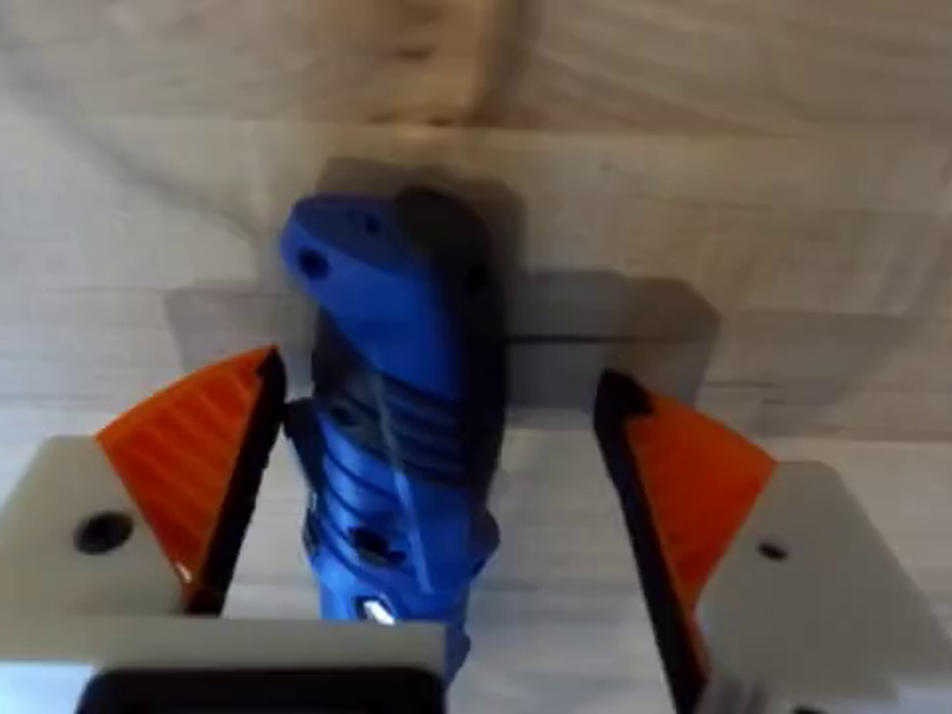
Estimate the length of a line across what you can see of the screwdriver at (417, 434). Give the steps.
Real size ≈ 6.0 cm
Edge pixels: (292, 439), (502, 432)
Size in pixels = sqrt((502 - 292)^2 + (439 - 432)^2) = 210 px
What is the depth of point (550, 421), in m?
0.22
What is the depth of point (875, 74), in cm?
15.3
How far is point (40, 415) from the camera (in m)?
0.22
